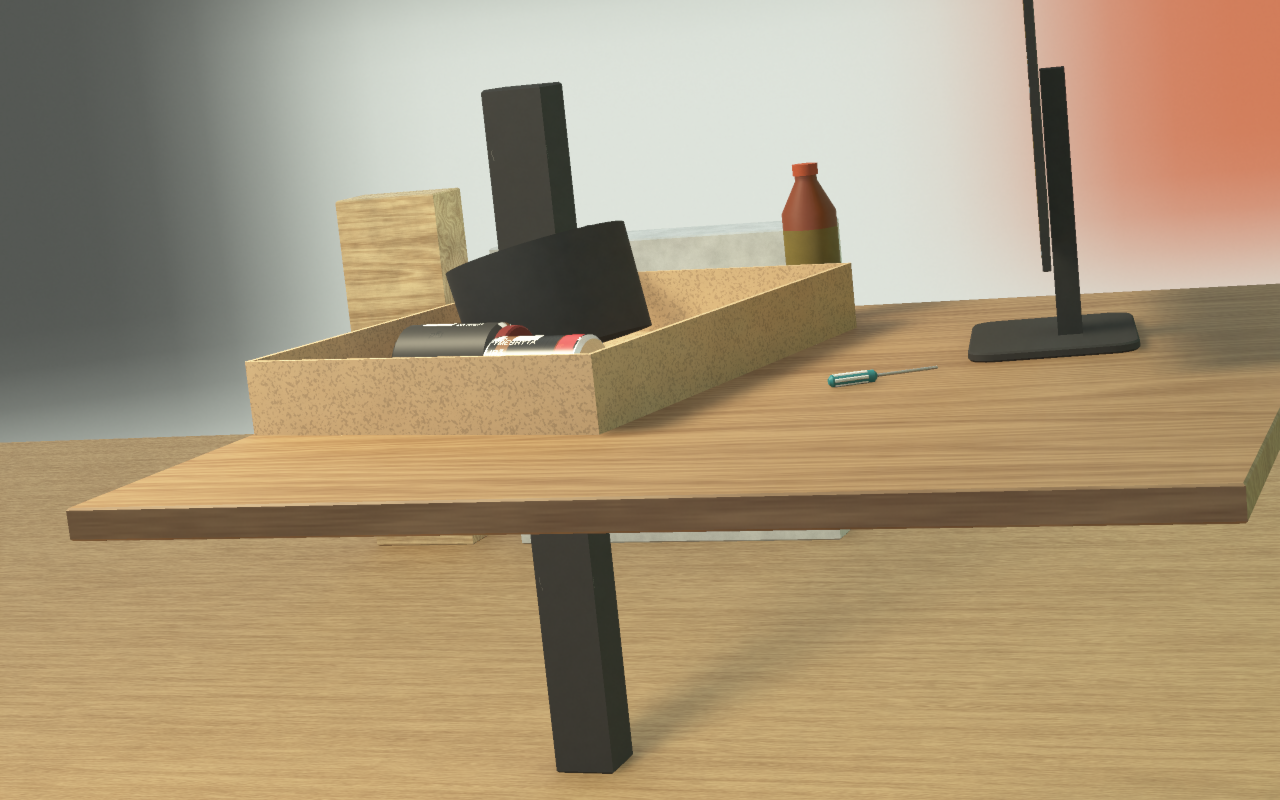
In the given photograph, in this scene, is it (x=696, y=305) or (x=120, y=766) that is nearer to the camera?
(x=696, y=305)

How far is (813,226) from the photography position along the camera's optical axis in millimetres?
2633

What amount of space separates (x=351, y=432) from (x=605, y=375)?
285 millimetres

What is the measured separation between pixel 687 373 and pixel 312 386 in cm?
36.9

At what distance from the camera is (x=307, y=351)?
234.4 centimetres

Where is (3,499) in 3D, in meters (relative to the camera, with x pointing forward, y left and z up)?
(7.181, 2.016, -0.315)

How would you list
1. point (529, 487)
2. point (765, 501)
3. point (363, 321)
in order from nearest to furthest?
point (765, 501), point (529, 487), point (363, 321)

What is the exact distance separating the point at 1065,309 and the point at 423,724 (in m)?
2.311

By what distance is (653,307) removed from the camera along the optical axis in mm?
2712

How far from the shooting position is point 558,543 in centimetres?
389.0

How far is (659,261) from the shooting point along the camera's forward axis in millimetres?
5514

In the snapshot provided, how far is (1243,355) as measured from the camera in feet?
7.053

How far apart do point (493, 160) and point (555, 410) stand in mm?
1756

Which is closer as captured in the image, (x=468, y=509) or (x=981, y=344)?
(x=468, y=509)

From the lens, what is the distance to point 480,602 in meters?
5.239

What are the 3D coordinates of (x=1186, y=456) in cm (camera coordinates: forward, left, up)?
(173.1, -41.7, -4.3)

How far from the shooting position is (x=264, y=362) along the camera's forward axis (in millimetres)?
2251
